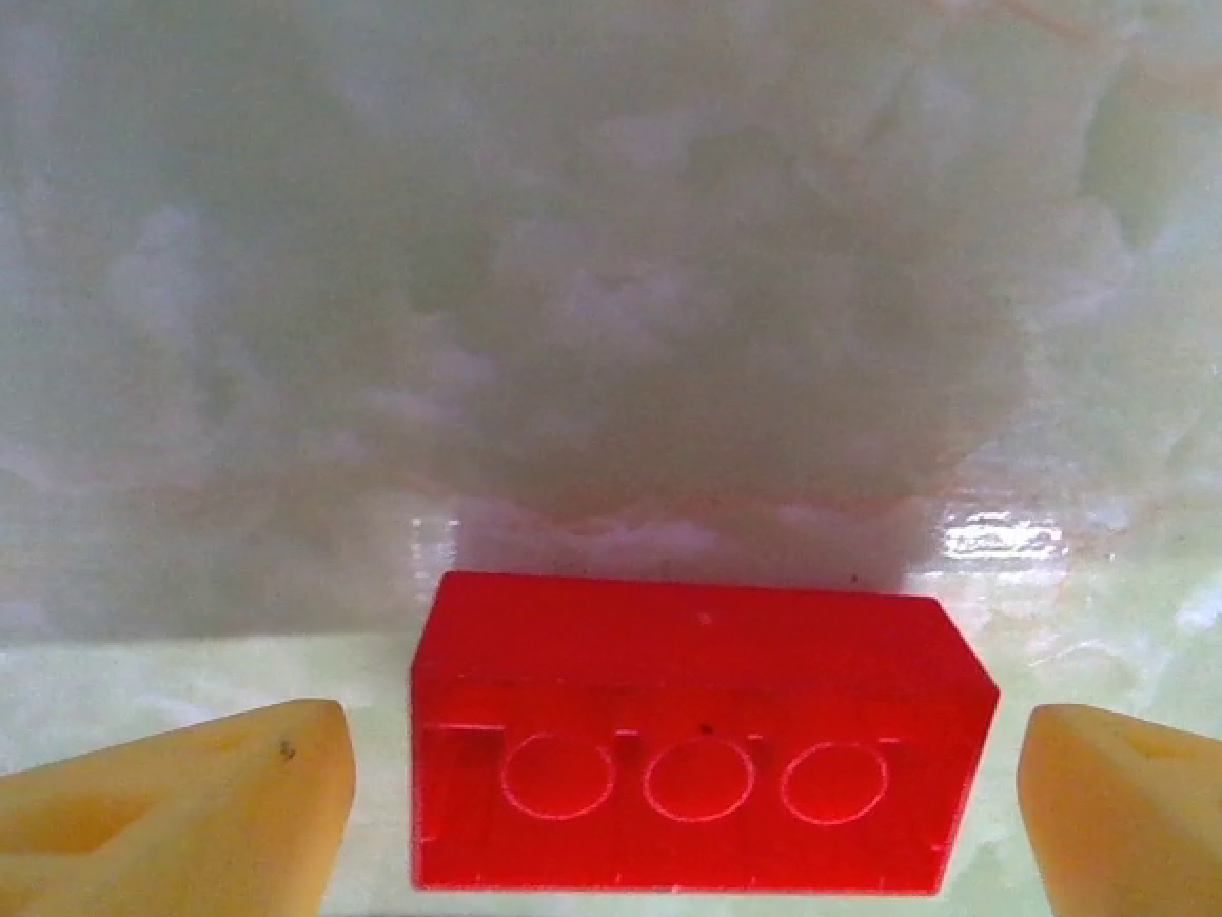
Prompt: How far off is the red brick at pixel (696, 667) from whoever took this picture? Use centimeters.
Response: Around 9.2 centimeters.

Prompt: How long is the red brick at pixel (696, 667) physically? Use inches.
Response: It comes to about 2.5 inches.

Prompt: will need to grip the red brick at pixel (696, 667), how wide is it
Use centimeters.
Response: Approximately 3.6 centimeters.

